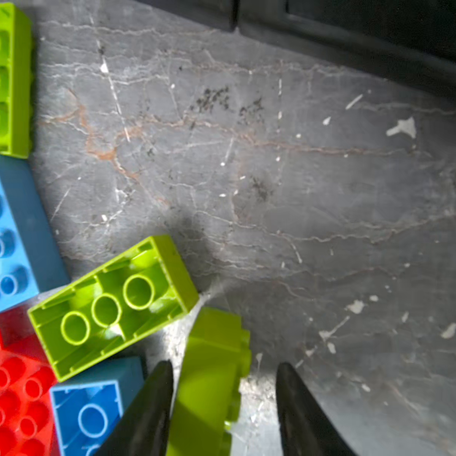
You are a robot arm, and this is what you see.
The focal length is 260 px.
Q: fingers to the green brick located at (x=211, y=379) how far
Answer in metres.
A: 0.019 meters.
